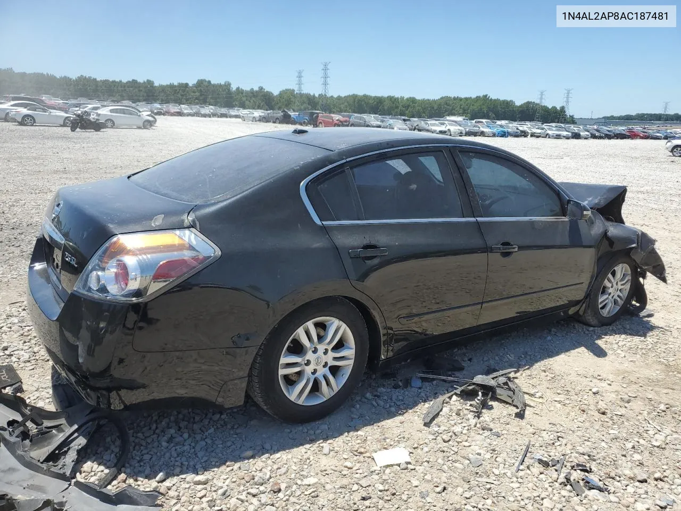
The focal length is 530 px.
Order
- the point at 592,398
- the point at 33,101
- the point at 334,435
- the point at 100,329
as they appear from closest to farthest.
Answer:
the point at 100,329 < the point at 334,435 < the point at 592,398 < the point at 33,101

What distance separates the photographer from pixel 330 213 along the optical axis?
3133mm

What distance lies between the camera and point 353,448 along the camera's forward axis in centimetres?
305

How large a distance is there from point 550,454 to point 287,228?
2.00m

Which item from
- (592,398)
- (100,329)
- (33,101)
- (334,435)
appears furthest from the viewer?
(33,101)

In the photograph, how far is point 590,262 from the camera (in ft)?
14.9

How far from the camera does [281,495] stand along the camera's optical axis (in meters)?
2.66

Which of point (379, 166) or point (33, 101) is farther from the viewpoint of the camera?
point (33, 101)

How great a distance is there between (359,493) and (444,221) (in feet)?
5.89

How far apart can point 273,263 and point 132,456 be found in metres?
1.27

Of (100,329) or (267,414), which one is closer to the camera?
(100,329)

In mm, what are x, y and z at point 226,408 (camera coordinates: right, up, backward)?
(-621, -832, -2906)

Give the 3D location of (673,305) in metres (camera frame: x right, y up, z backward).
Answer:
(3.55, -0.53, -5.69)

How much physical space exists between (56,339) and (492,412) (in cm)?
262

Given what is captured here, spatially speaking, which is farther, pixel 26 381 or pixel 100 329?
pixel 26 381

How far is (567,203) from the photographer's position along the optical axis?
4.41 metres

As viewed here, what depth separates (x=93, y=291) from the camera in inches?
101

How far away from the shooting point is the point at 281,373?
2.97 meters

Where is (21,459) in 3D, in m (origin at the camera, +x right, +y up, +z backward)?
(-1.42, -0.91, -2.38)

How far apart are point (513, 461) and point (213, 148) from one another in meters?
2.88

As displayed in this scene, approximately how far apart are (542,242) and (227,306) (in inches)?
102

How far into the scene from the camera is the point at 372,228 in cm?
324

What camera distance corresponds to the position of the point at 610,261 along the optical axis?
480cm
